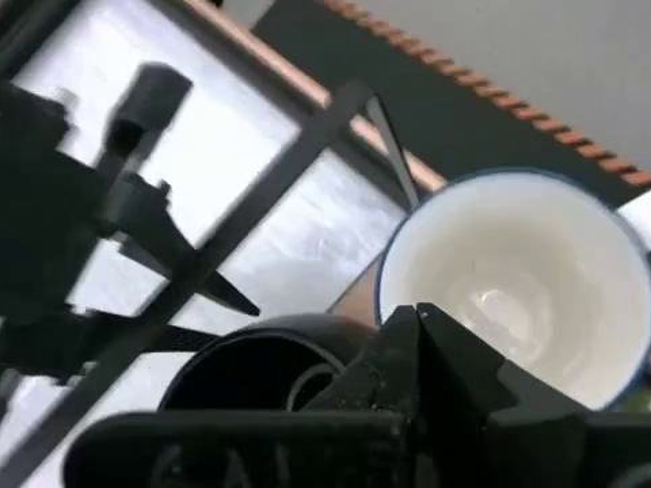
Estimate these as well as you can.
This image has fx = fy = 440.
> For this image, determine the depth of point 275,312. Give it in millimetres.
Roughly 322 mm.
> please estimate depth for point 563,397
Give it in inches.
2.3 in.
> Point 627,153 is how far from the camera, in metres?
The camera is 1.016 m from point 627,153.
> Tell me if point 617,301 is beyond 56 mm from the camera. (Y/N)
Y
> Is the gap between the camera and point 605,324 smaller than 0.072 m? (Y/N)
N
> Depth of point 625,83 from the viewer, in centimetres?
Its depth is about 105.4 cm.
